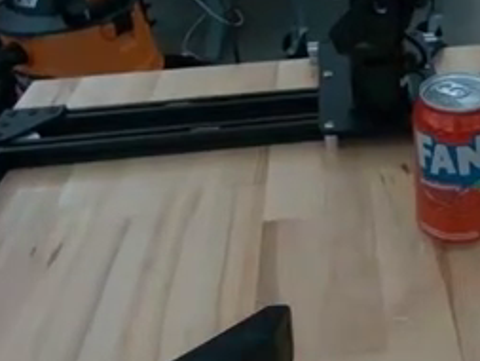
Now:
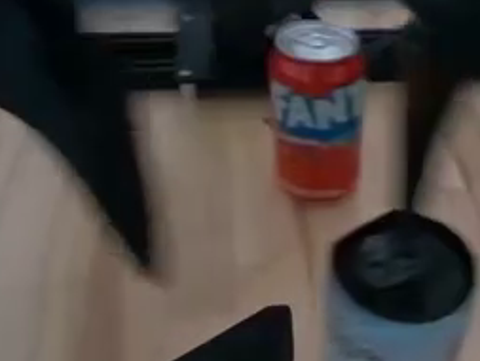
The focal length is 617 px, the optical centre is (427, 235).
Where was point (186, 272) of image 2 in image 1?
[339, 313]
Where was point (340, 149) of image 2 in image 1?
out of view
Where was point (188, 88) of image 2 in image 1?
[331, 139]
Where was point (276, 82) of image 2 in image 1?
[419, 132]
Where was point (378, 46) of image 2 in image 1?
out of view
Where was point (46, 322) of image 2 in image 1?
hidden
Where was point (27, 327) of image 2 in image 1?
out of view
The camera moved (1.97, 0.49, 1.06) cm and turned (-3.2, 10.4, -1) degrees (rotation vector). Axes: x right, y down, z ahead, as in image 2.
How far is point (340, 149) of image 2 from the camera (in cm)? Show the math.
Same point in image 1: out of view, so can't triangulate
Estimated depth ≈ 43.6 cm
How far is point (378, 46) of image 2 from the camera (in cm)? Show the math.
Same point in image 1: out of view, so can't triangulate
Estimated depth ≈ 60.2 cm
